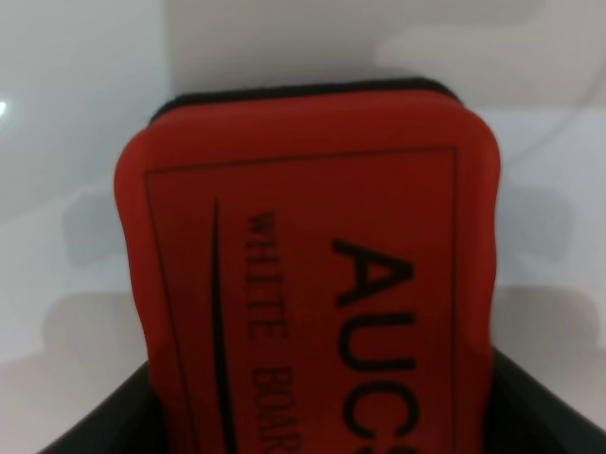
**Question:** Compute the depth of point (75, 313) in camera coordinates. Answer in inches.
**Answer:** 4.2in

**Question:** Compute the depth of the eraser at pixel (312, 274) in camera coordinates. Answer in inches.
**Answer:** 3.2in

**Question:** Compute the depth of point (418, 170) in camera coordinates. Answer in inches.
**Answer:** 3.1in

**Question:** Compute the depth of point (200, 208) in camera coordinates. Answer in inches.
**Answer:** 3.1in

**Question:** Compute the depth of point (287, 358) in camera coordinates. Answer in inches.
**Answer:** 3.4in

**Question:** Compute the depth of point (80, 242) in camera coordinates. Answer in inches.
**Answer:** 4.0in

